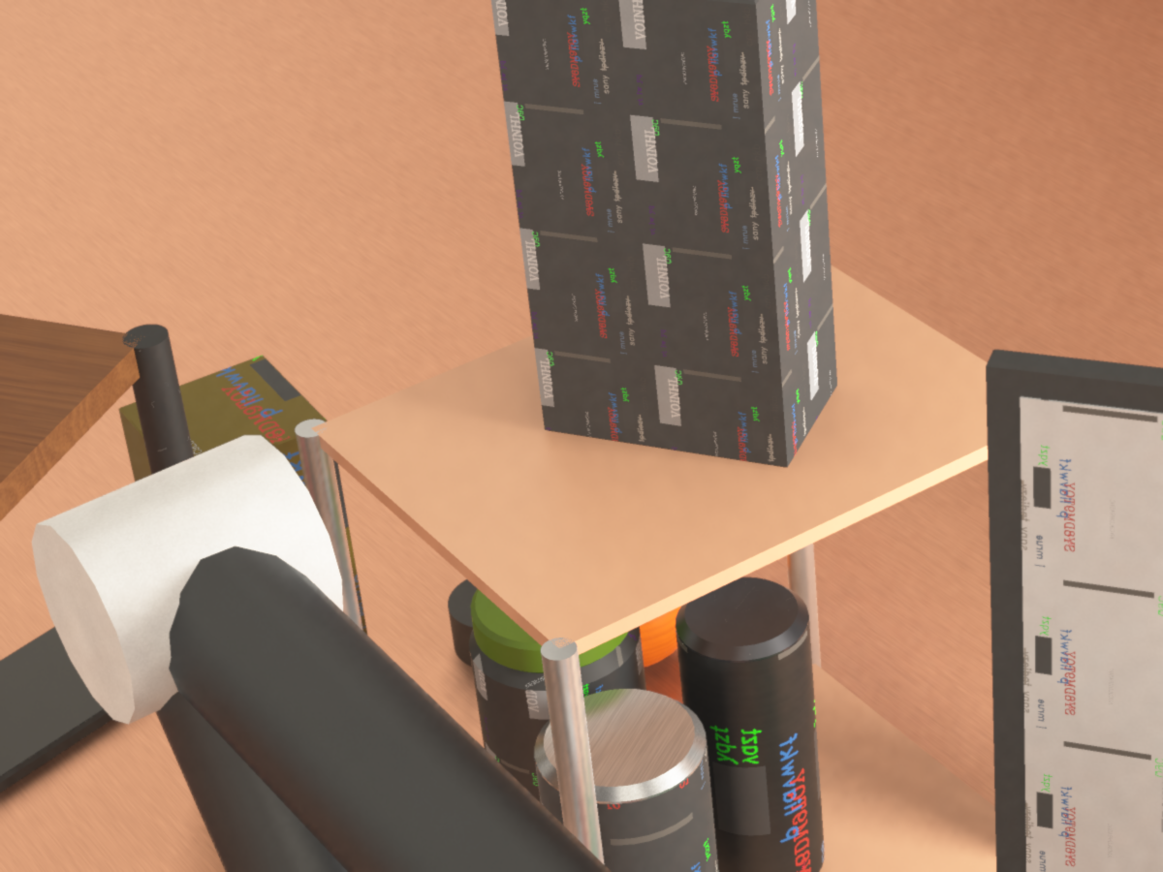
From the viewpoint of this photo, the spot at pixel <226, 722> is 808 mm away.
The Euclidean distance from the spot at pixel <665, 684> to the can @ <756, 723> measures 195 mm.
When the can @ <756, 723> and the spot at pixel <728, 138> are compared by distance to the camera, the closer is the spot at pixel <728, 138>.
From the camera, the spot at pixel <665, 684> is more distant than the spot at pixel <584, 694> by 197 mm.
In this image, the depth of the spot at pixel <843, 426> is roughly 1065 mm.
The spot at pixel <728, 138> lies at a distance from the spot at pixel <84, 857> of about 483 mm.
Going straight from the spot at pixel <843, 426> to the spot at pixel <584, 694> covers 153 mm.
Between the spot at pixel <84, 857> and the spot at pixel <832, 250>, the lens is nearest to the spot at pixel <84, 857>.
